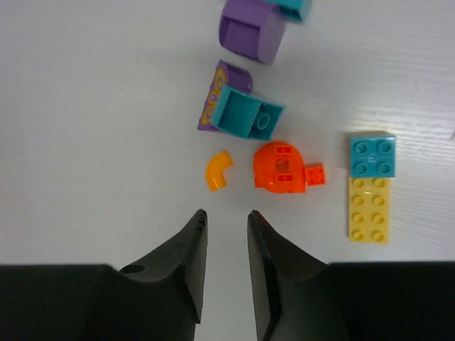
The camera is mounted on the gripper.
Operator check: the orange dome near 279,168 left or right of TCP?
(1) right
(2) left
1

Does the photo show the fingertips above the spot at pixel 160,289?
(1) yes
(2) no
1

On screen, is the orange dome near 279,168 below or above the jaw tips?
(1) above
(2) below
1

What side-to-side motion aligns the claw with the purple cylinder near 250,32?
right by 0.017 meters

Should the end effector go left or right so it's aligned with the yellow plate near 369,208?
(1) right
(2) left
1

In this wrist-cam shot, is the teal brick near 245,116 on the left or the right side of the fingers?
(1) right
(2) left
1

